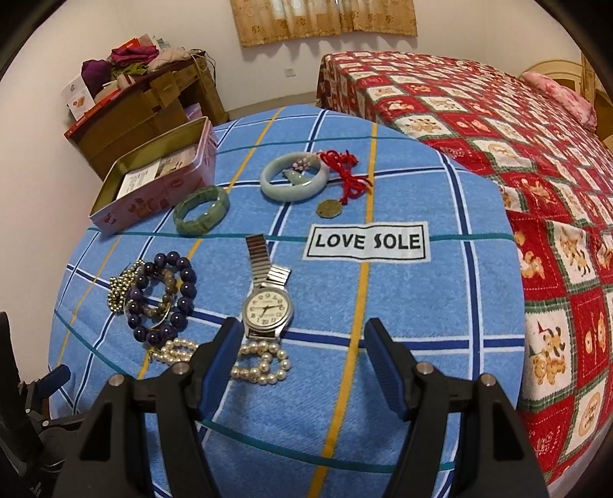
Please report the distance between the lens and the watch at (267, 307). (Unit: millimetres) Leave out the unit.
154
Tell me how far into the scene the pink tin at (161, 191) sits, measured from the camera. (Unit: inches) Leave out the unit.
9.6
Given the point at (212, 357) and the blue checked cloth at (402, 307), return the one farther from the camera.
blue checked cloth at (402, 307)
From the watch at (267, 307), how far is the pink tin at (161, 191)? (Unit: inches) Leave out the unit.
8.2
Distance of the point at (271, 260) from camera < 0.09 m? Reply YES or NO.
NO.
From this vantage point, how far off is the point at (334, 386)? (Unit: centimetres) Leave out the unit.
12.4
